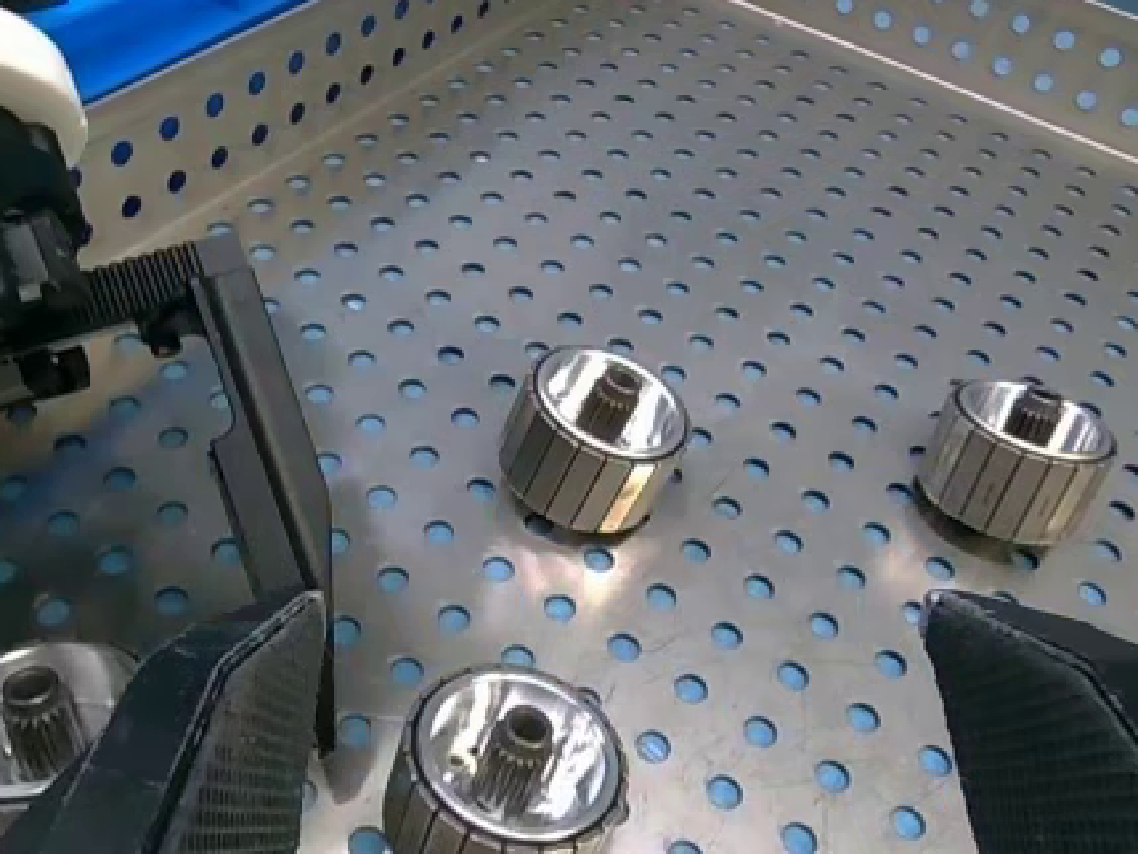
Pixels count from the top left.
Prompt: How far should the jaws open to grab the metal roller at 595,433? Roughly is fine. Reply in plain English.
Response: The span of the metal roller at 595,433 from edge to edge is 4 cm.

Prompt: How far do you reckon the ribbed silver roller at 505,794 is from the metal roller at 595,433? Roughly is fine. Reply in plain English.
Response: The distance of the ribbed silver roller at 505,794 from the metal roller at 595,433 is about 8 cm.

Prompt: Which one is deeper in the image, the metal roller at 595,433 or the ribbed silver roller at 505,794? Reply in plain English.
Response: In terms of distance to the camera, between the ribbed silver roller at 505,794 and the metal roller at 595,433 the larger belongs to the metal roller.

